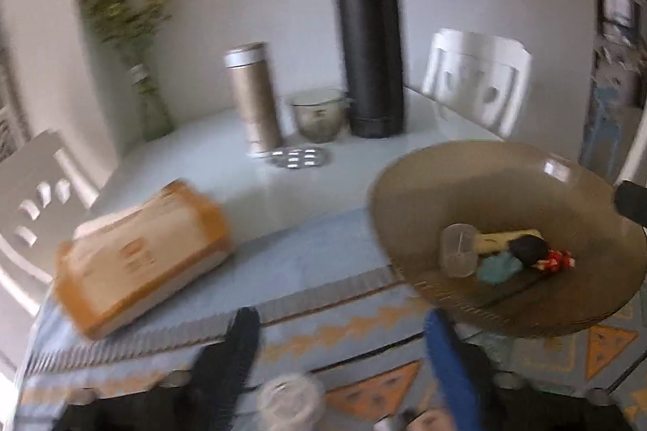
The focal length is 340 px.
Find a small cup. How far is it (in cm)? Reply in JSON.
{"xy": [320, 110], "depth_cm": 52.7}
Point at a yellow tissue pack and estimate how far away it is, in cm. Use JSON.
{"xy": [117, 270], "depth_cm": 26.0}
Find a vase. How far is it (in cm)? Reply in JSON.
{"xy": [156, 122], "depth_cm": 77.2}
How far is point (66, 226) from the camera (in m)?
0.54
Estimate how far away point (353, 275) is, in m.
0.32
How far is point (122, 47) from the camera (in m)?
0.63
